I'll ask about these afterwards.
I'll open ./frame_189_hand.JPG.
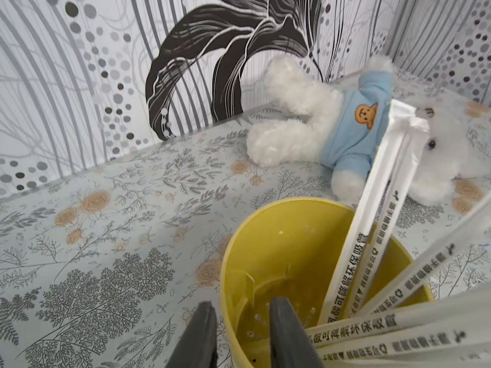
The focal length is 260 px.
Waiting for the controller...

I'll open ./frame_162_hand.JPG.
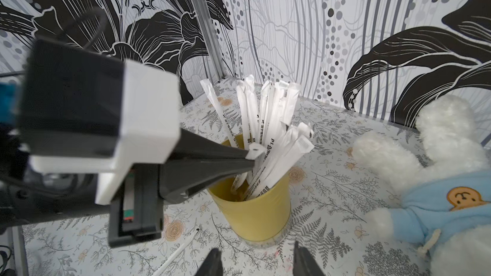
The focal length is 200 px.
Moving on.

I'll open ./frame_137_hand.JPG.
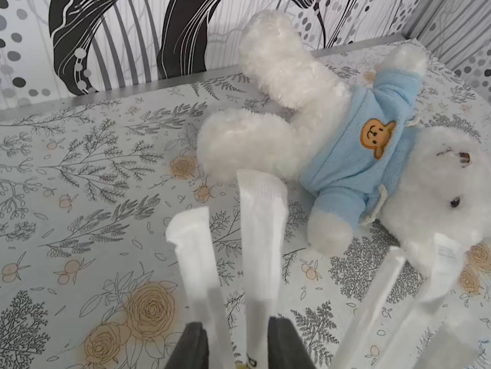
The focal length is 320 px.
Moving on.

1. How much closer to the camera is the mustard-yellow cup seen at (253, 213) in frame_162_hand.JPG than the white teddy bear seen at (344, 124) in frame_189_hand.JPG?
0.131 m
